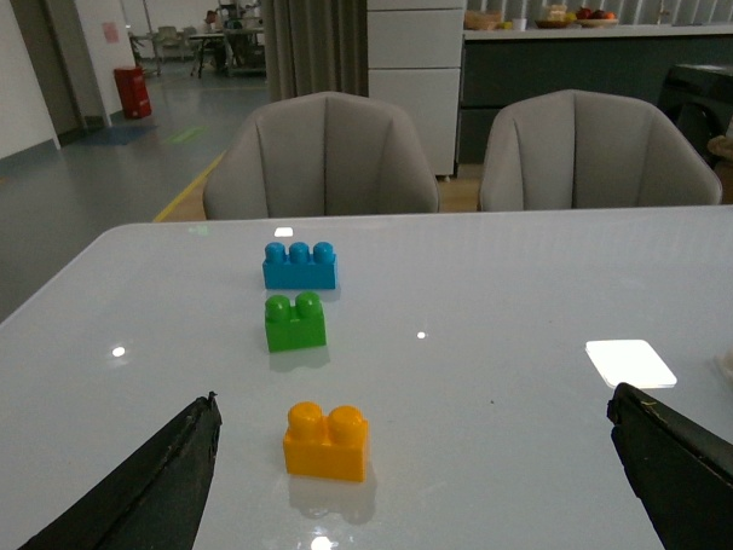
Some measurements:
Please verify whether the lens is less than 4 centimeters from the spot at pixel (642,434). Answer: No
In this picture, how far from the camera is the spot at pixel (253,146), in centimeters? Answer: 102.4 centimeters
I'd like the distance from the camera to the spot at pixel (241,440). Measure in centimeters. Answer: 41.8 centimeters
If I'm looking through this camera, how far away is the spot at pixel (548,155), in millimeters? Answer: 1026 millimeters
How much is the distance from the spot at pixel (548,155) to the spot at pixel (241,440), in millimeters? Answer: 878 millimeters
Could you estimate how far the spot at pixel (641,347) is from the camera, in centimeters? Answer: 52.6 centimeters
